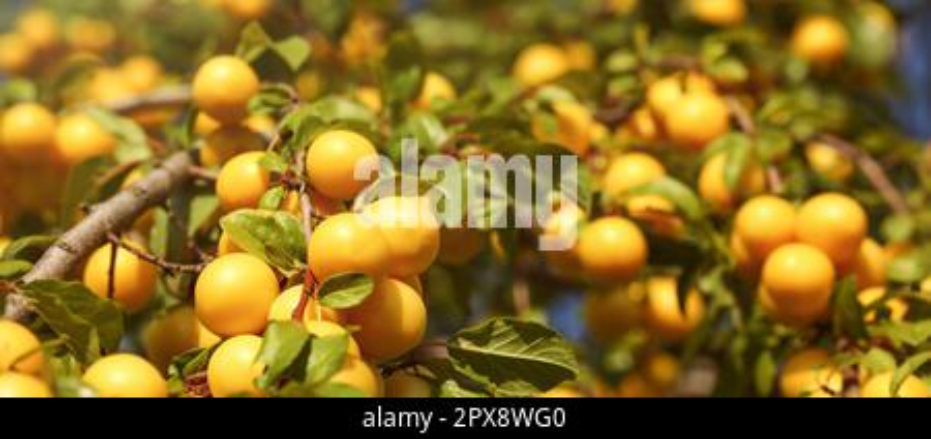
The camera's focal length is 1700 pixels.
10 millimetres of clearance, enough for the green leaf at pixel 512,357?
A: No B: Yes
A
What's the minimum gripper opening that fits around the ripe mirabelle plum at pixel 234,295?
A: 15 millimetres B: 26 millimetres
B
Say how far the green leaf at pixel 512,357 is from the thin twig at pixel 307,239.
A: 16 millimetres B: 74 millimetres C: 45 millimetres D: 27 millimetres
B
Work out which of the tree branch at pixel 869,172 and the green leaf at pixel 512,357 is closer to the camera.
A: the tree branch B: the green leaf
B
